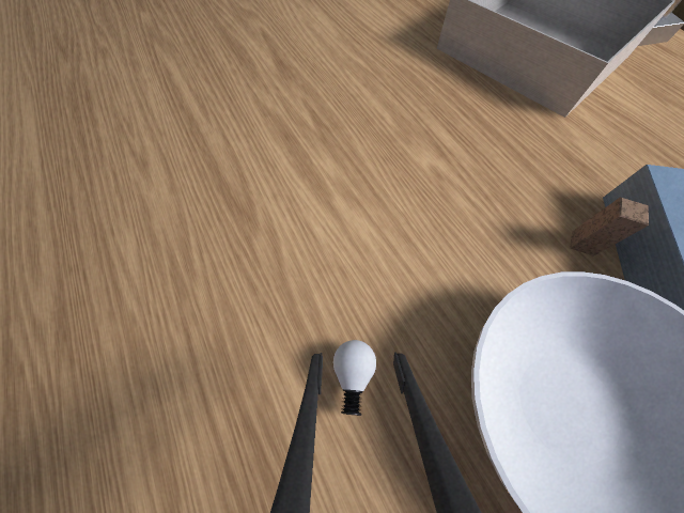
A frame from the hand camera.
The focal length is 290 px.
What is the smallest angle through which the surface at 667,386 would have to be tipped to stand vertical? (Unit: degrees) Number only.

48

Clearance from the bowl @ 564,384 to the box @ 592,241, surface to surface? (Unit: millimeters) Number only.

49

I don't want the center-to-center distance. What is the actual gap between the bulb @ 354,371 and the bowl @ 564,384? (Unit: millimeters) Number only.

58

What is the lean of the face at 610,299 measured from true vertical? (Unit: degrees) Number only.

26

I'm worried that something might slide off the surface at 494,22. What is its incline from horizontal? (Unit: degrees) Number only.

90

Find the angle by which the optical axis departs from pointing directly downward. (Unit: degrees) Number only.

26

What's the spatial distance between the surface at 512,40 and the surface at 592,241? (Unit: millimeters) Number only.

237

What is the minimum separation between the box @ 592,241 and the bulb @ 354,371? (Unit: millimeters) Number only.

197

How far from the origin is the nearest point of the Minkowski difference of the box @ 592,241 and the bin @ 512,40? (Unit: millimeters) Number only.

154

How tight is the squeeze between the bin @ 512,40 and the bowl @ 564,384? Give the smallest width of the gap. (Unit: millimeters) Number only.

222

